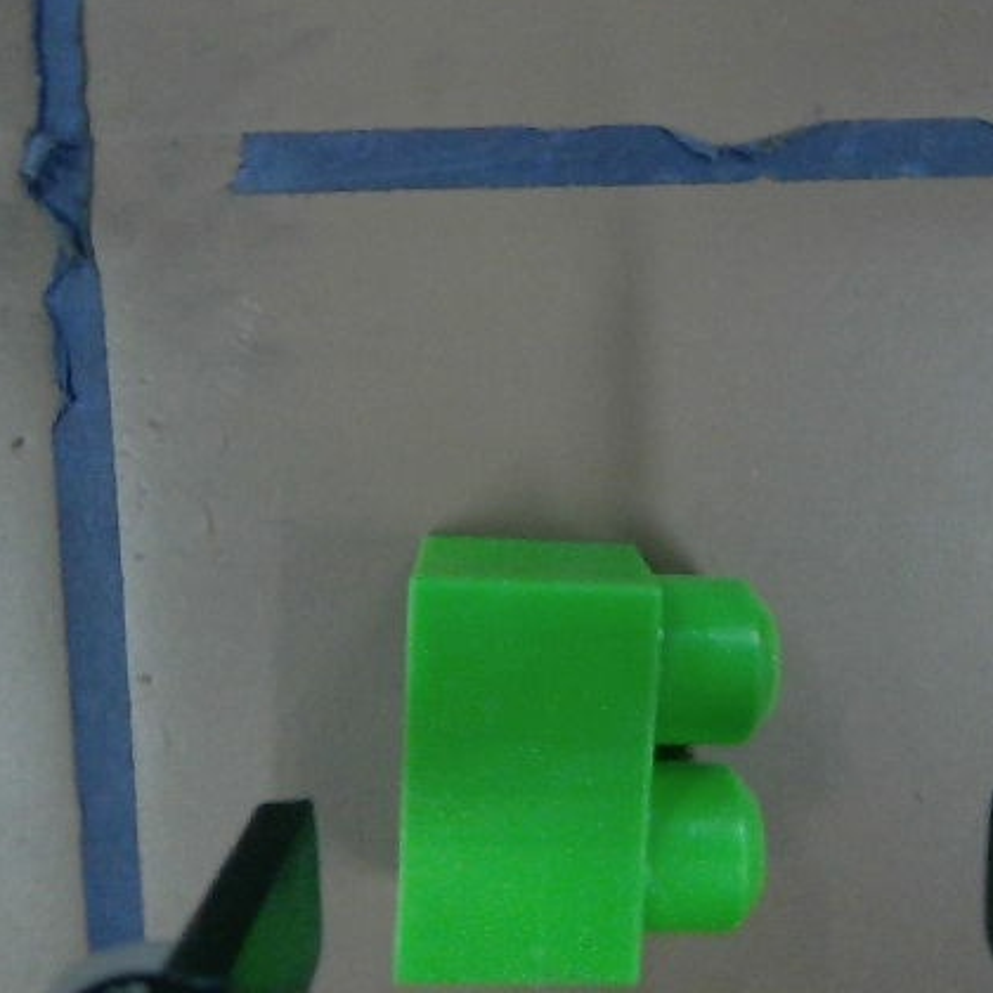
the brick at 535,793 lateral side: left
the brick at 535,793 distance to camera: 163 mm
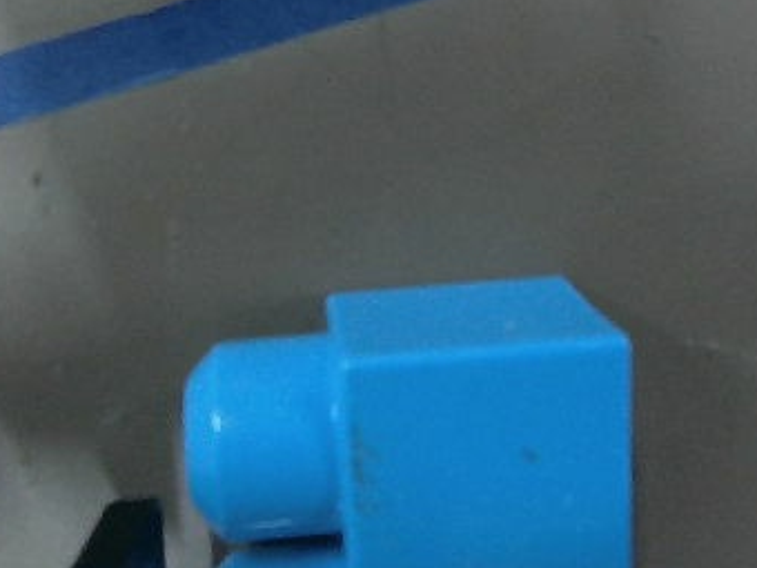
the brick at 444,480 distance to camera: 133 mm
